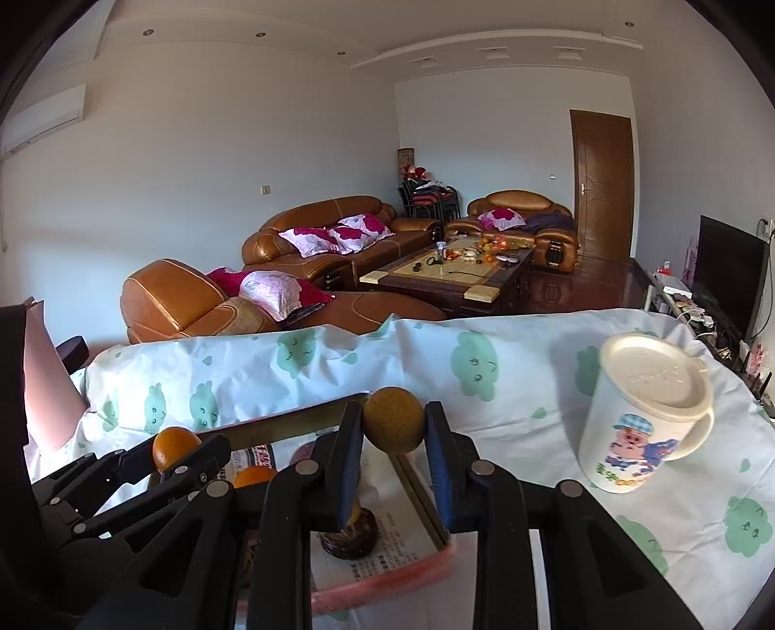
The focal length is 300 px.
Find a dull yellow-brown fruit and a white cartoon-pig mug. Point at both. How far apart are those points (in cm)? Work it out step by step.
Dull yellow-brown fruit: pixel (394, 419), depth ≈ 10.8 cm
White cartoon-pig mug: pixel (640, 422), depth ≈ 12.5 cm
Gap in the image plane ≈ 14.8 cm
Depth gap = 12.5 - 10.8 = 1.7 cm
Total distance = sqrt(gap in the image plane^2 + depth gap^2) = sqrt(14.8^2 + 1.7^2) = 14.9 cm
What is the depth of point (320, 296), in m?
1.54
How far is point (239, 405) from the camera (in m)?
0.27
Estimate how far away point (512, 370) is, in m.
0.26
